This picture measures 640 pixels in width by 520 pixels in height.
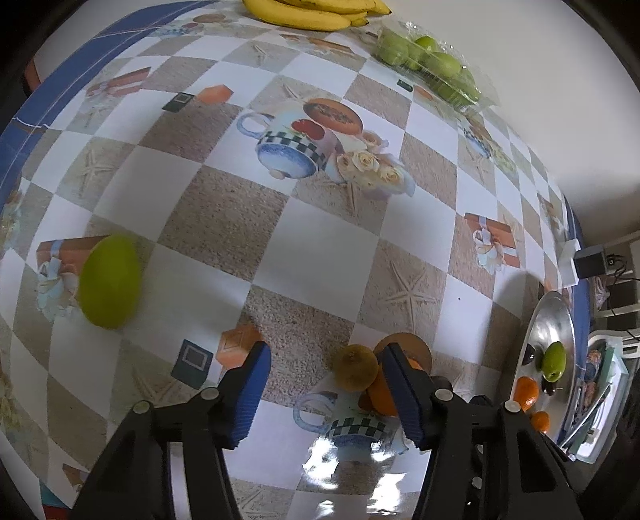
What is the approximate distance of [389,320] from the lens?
6.29 inches

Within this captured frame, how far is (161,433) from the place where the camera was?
5.4 centimetres

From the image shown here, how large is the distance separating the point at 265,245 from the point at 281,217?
21mm

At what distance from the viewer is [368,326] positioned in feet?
0.507

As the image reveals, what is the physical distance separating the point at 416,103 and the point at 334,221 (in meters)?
0.199

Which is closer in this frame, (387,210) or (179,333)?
(179,333)

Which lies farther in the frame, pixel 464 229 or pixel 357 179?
pixel 464 229

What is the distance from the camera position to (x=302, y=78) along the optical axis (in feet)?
0.570

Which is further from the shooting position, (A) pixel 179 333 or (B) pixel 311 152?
(B) pixel 311 152

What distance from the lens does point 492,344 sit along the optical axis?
0.617 feet

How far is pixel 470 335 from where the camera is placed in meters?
0.180

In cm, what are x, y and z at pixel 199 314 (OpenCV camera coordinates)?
(-7.1, 1.9, 12.7)

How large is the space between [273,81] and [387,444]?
31.3 centimetres

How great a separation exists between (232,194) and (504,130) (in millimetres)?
452

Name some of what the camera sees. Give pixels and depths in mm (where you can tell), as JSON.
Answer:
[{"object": "orange", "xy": [381, 393], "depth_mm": 126}, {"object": "green fruit", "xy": [109, 281]}, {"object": "brown kiwi", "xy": [355, 367], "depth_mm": 126}]

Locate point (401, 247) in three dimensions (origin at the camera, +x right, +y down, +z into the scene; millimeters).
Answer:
(56, -25, 172)

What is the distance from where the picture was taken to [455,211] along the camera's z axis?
195 millimetres

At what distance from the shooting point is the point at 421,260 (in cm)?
17.5
